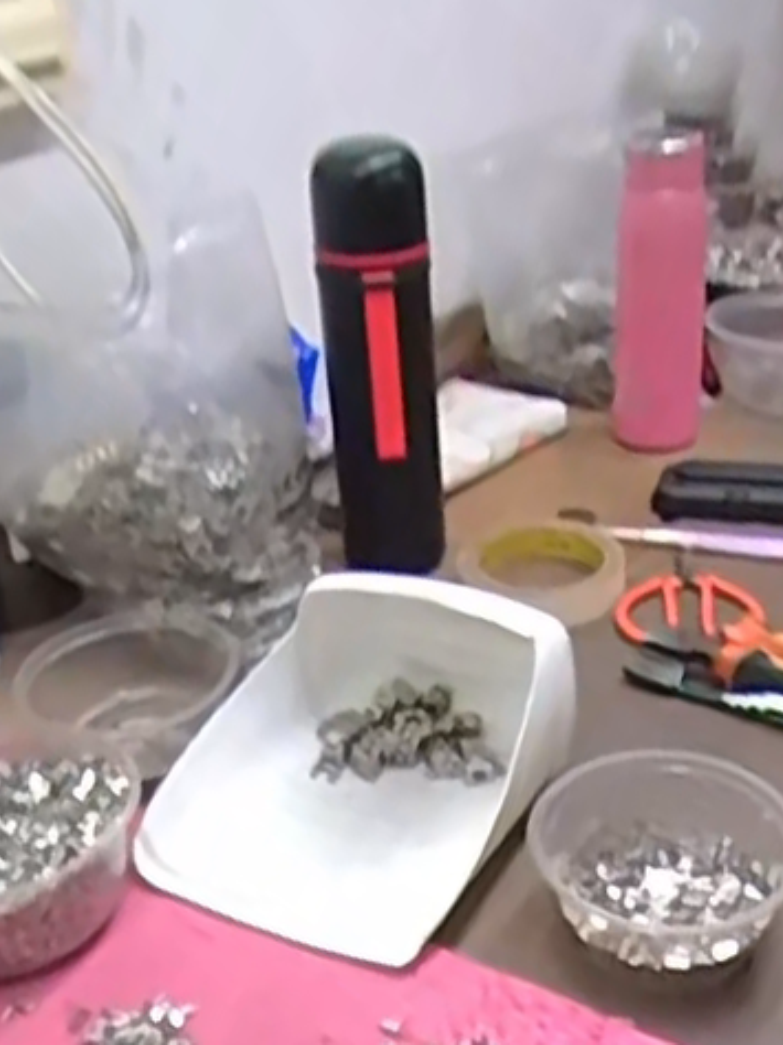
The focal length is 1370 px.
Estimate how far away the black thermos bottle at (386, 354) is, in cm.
79.1
